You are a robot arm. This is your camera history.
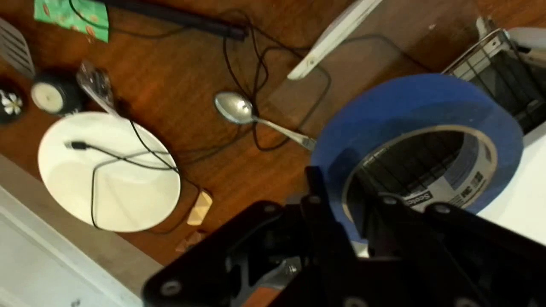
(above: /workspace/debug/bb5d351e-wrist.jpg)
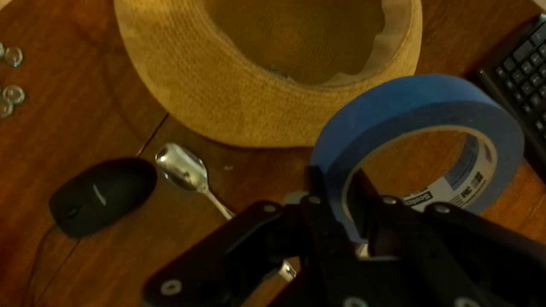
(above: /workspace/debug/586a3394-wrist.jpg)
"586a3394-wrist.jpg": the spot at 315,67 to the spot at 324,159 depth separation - 226 mm
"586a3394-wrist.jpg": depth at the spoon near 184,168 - 344 mm
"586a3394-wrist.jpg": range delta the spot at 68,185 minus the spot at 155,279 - 235 mm
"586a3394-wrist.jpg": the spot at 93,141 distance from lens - 348 mm
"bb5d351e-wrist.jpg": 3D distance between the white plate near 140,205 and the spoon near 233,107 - 245 mm
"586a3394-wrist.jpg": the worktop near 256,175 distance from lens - 369 mm
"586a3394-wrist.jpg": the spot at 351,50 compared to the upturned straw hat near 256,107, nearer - the upturned straw hat near 256,107
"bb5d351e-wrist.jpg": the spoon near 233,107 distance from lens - 478 mm
